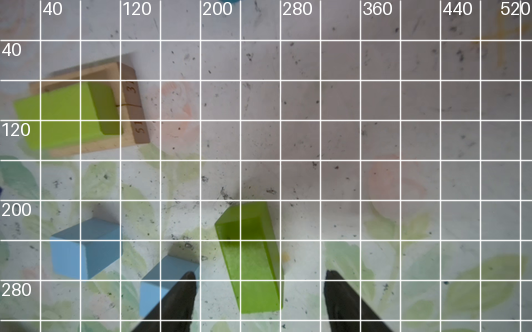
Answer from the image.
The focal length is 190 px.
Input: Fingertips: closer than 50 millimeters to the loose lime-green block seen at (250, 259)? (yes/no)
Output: Yes.
